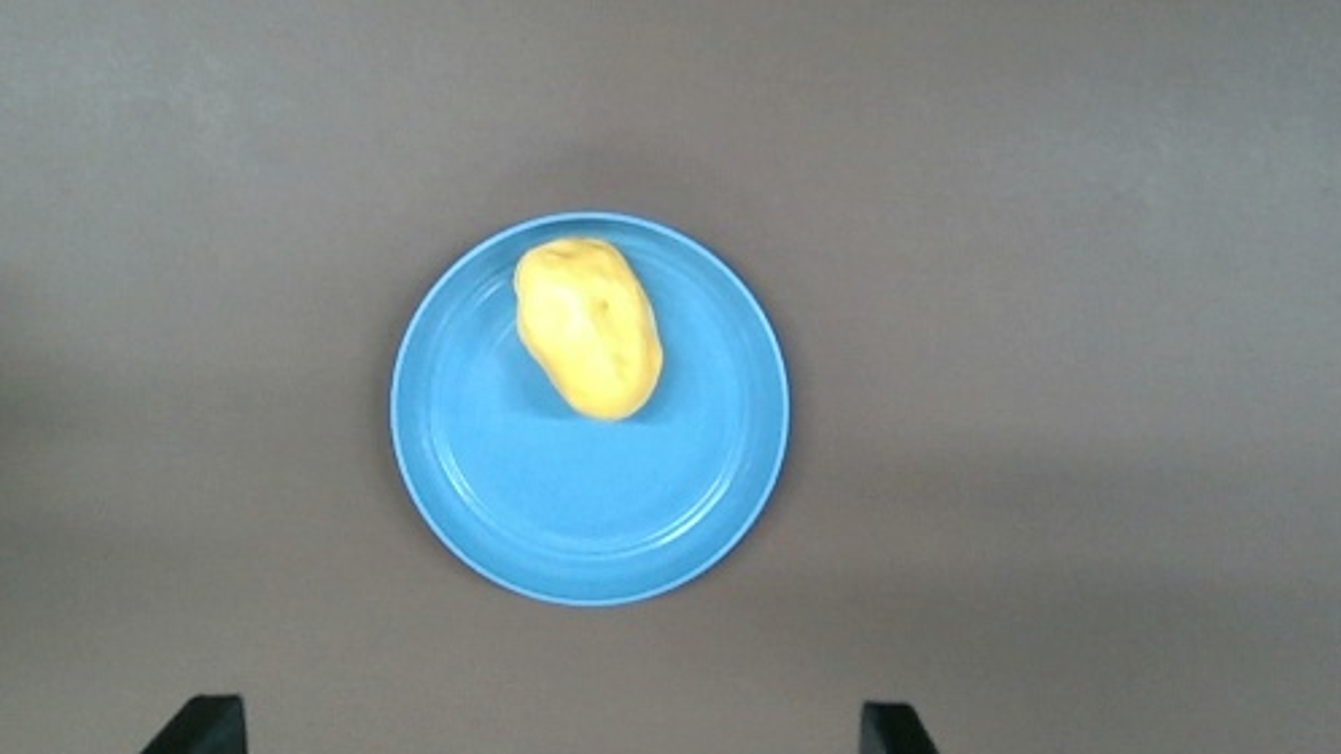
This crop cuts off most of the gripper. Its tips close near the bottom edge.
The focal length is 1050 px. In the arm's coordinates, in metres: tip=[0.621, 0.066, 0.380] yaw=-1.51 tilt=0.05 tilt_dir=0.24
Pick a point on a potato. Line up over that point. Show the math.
Potato: at (585, 327)
Going straight down, the gripper lands at: (608, 422)
Gap right in the image ≈ -0.010 m
Gap up in the image ≈ 0.047 m
Image right, in the arm's axes = (cos(yaw), sin(yaw)) = (cos(-1.51), sin(-1.51)) = (0.061, -0.998)
Image up, in the arm's axes = (-sin(yaw), cos(yaw)) = (0.998, 0.061)
Move = gap right · image right + gap up · image up = -0.010 · (0.061, -0.998) + 0.047 · (0.998, 0.061) = (0.046, 0.013) m
Target = tip + move = (0.621, 0.066) + (0.046, 0.013) = (0.667, 0.079) m
Distance to move = √(0.046² + 0.013²) = 0.048 m
Lined up to begin with (within 0.02 m)? 0.048 ≥ 0.02, so no
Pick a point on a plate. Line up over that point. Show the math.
Plate: at (626, 502)
Going straight down, the gripper lands at: (608, 422)
Gap right in the image ≈ 0.007 m
Gap up in the image ≈ -0.048 m
Image right, in the arm's axes = (cos(yaw), sin(yaw)) = (cos(-1.51), sin(-1.51)) = (0.061, -0.998)
Image up, in the arm's axes = (-sin(yaw), cos(yaw)) = (0.998, 0.061)
Move = gap right · image right + gap up · image up = 0.007 · (0.061, -0.998) + (-0.048) · (0.998, 0.061) = (-0.047, -0.010) m
Target = tip + move = (0.621, 0.066) + (-0.047, -0.010) = (0.574, 0.056) m
Distance to move = √((-0.047)² + (-0.010)²) = 0.048 m
Lined up to begin with (within 0.02 m)? 0.048 ≥ 0.02, so no
